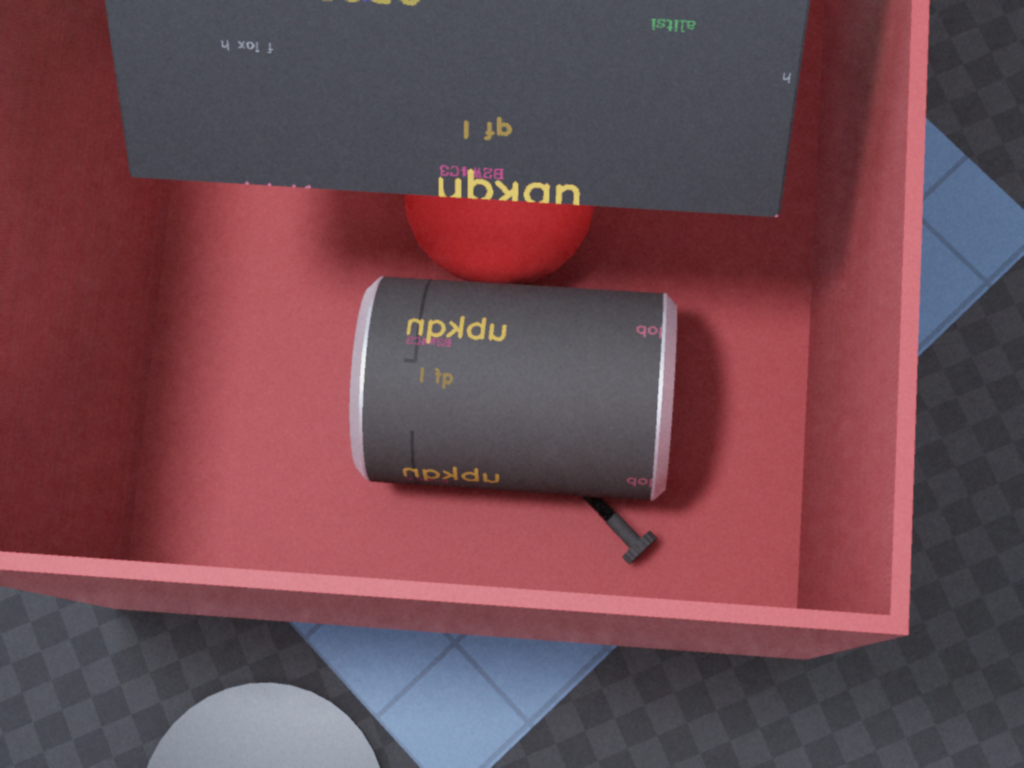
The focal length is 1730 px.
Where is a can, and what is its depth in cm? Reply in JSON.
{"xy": [513, 387], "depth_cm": 58.4}
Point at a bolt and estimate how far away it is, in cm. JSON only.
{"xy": [622, 529], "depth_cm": 63.7}
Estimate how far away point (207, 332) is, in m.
0.67
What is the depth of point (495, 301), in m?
0.60
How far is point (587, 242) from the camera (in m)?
0.67
